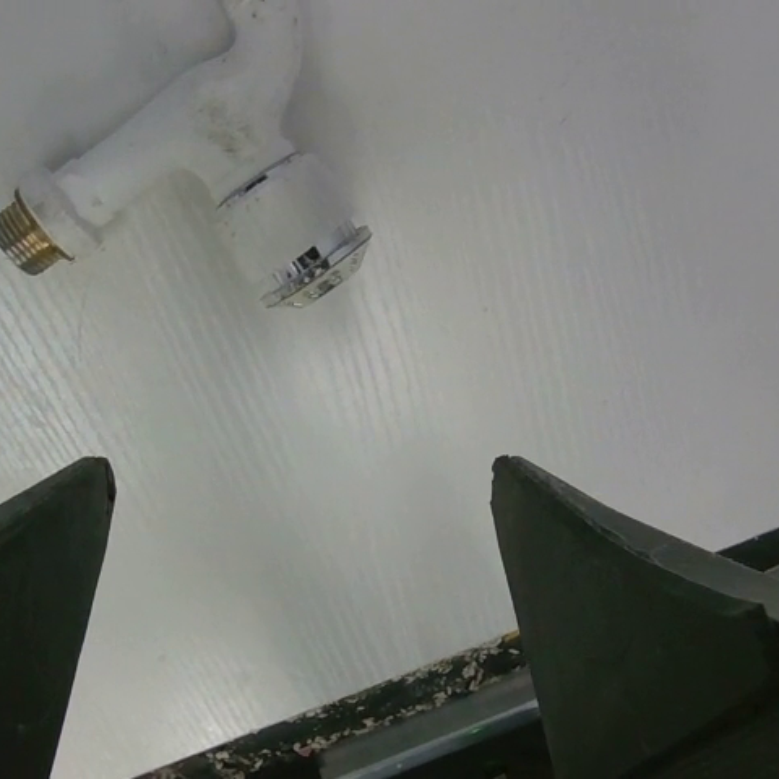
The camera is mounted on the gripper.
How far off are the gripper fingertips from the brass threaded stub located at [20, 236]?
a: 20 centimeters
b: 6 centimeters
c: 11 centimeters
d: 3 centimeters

c

